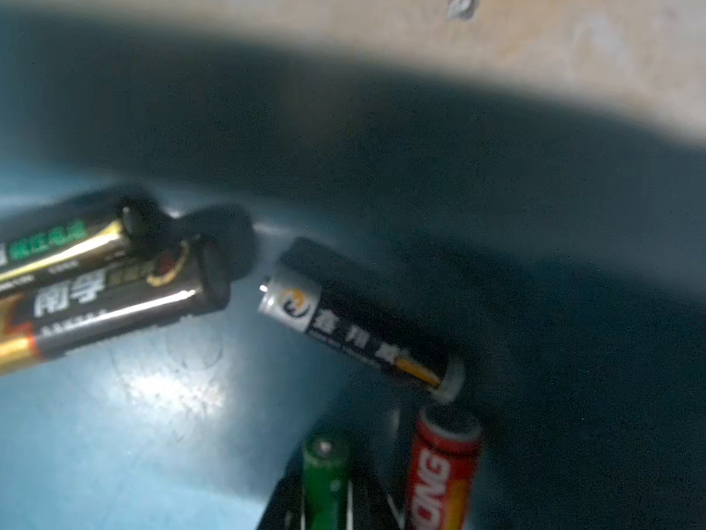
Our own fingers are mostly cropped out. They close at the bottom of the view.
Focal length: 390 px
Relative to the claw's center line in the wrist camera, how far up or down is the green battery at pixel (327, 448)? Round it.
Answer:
Up: 2 centimetres
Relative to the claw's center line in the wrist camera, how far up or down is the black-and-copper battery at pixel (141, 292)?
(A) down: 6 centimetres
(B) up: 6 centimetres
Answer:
B
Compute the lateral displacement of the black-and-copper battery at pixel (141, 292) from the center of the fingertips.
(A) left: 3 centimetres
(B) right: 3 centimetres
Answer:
A
